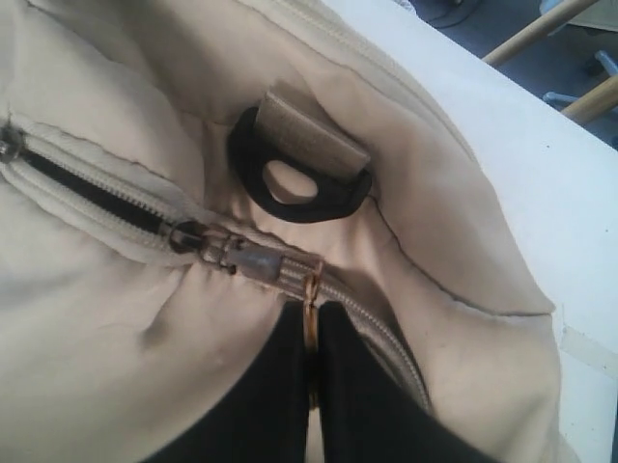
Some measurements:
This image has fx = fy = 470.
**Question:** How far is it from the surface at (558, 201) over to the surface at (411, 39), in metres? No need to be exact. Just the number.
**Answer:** 0.21

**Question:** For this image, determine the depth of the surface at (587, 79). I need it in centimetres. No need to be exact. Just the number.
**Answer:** 283

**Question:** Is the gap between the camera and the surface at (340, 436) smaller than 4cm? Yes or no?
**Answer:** No

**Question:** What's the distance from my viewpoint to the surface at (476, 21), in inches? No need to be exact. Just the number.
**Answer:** 108

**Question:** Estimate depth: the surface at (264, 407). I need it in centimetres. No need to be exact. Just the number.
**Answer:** 7

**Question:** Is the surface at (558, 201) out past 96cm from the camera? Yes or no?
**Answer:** No

